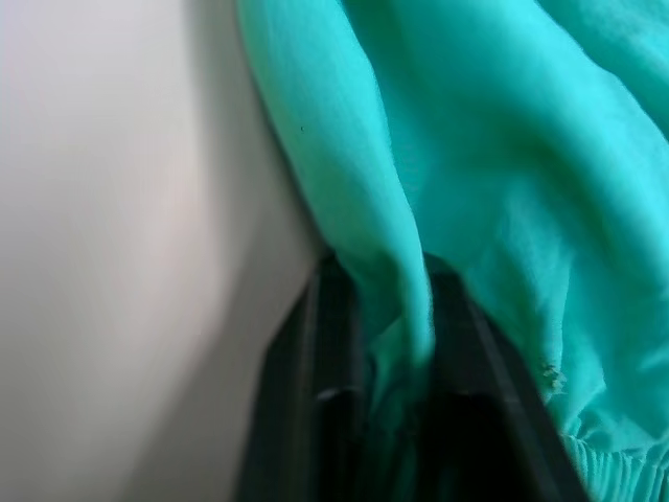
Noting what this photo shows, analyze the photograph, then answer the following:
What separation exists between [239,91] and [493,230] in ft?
0.196

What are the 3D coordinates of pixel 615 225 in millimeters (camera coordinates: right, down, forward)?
(55, -4, 79)

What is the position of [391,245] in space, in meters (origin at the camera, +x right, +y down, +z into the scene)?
(0.010, 0.000, 0.069)

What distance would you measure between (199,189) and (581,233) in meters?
0.077

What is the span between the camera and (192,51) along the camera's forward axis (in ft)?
0.272

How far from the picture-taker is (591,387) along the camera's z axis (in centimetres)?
8.8

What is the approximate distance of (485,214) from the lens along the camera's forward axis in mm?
84

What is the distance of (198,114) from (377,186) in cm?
4.0

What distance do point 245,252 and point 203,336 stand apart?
0.018m

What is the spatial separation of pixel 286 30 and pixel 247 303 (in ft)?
0.168

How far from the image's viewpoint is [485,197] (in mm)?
84

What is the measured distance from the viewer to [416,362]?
6.2 centimetres

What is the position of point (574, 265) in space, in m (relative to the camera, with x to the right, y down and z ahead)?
(0.050, 0.004, 0.084)

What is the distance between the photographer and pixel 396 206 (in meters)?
0.070

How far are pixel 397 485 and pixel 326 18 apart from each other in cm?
8.1

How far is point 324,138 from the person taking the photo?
7.4 cm

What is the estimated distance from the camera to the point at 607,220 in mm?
79

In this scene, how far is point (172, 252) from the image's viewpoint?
76 millimetres
